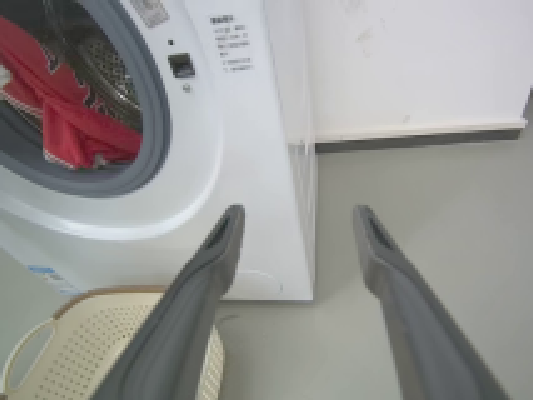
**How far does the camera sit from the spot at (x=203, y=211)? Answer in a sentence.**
I'd estimate 40 cm.

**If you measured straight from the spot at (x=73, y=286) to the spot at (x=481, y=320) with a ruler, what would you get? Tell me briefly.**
roughly 85 cm

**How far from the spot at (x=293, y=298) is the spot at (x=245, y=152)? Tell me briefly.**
34 cm or so.

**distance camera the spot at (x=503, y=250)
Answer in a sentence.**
I'd say 55 cm.

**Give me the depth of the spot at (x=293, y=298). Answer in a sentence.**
The depth is 54 cm.

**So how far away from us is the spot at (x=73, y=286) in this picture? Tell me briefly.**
Estimated at 64 cm.

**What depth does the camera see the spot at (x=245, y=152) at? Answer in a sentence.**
I'd say 32 cm.

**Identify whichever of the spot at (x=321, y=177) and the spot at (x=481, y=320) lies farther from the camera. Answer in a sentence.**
The spot at (x=321, y=177) is the farther one.

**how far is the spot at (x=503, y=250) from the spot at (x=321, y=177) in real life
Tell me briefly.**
Approximately 52 cm.

